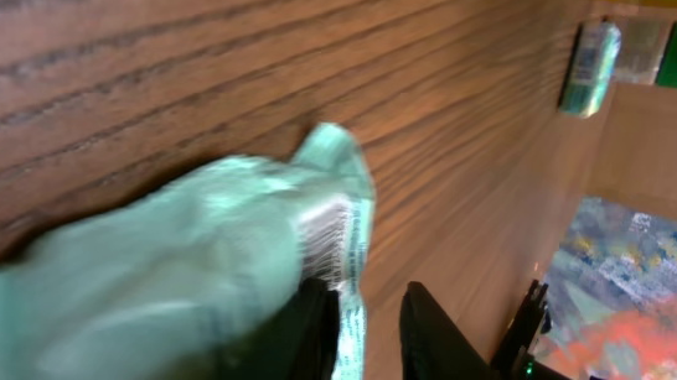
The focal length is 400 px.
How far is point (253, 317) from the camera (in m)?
0.070
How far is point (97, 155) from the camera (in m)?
0.062
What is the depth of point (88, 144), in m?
0.060
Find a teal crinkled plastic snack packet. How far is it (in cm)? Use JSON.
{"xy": [153, 281], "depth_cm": 6.0}
